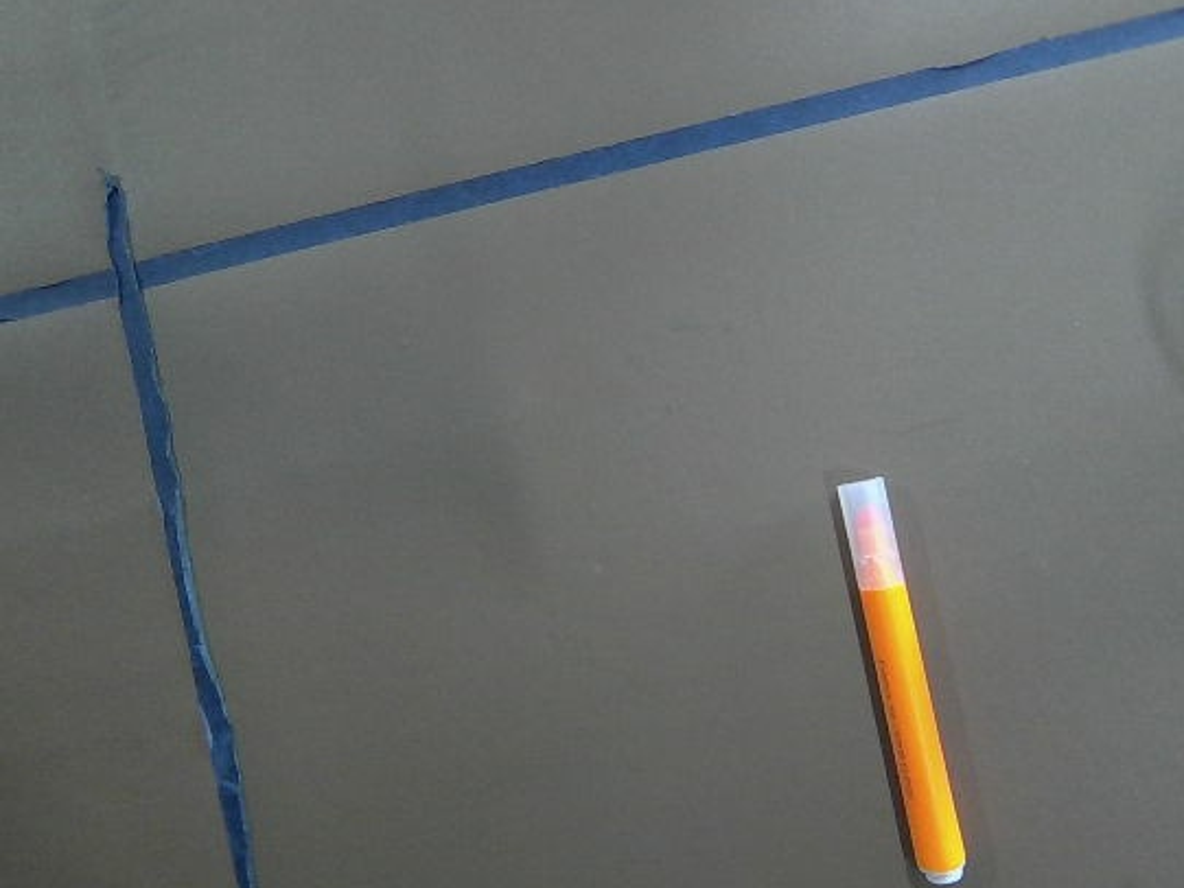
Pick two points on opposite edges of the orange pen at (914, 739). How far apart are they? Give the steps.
True size ~ 13.3 cm
Edge pixels: (858, 481), (946, 885)
Size in the image = sqrt((946 - 858)**2 + (885 - 481)**2) = 413 px
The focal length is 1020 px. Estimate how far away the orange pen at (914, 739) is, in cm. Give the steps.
Depth = focal length * true size / size in the image = 1020 * 13.3 / 413 = 32.8 cm
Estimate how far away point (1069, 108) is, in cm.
34.7
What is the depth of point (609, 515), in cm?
34.7
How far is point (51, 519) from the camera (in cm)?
35.5
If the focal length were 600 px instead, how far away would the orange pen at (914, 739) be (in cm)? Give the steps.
Depth = focal length * true size / size in the image = 600 * 13.3 / 413 = 19.3 cm
